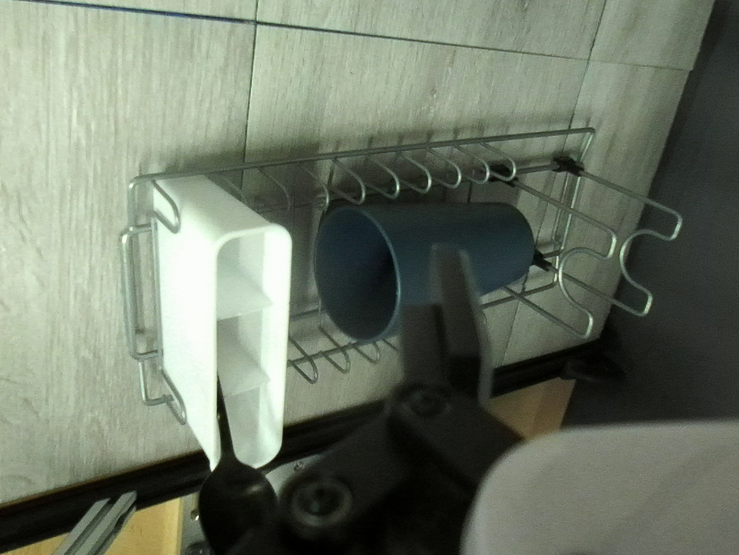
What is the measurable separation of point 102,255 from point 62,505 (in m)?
0.18

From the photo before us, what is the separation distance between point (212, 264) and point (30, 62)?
136mm

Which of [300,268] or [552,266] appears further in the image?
[552,266]

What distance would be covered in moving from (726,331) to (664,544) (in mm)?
710

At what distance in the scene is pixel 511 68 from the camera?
521mm

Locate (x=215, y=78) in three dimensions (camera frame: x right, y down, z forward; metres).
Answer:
(-0.089, -0.115, 0.396)

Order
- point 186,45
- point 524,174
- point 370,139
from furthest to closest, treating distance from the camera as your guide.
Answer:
point 524,174 > point 370,139 > point 186,45

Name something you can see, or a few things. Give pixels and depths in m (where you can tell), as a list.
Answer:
- wire rack (365,154)
- spoon (236,503)
- cup (485,237): 0.470 m
- white holder (195,300): 0.347 m

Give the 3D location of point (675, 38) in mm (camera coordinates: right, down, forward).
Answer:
(280, -218, 619)

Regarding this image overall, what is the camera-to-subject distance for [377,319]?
0.46m

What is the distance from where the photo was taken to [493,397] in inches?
26.50

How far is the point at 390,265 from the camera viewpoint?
0.49 meters

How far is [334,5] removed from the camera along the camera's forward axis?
0.42 metres

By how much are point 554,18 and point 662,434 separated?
19.80 inches

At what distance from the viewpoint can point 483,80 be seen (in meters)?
0.51

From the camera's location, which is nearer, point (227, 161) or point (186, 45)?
point (186, 45)

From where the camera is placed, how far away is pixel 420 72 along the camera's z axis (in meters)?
0.47

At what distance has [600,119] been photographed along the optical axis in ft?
2.00
